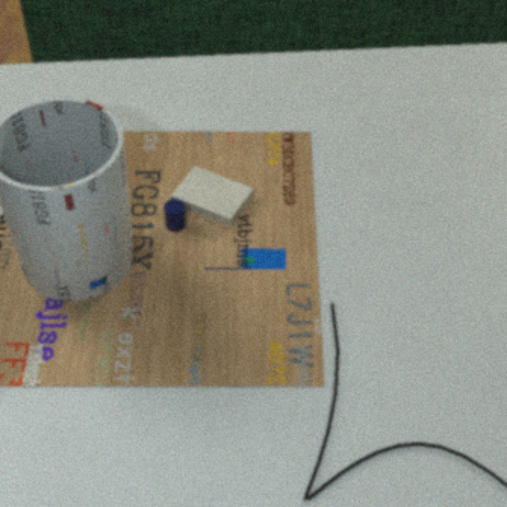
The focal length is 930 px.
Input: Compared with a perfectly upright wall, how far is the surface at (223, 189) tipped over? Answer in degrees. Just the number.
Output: 90
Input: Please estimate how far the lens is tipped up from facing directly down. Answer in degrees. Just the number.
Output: 40
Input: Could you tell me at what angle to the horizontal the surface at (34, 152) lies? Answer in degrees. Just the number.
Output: 88
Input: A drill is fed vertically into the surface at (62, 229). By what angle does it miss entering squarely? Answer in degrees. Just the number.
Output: 88
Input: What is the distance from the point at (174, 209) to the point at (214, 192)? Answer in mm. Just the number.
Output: 53
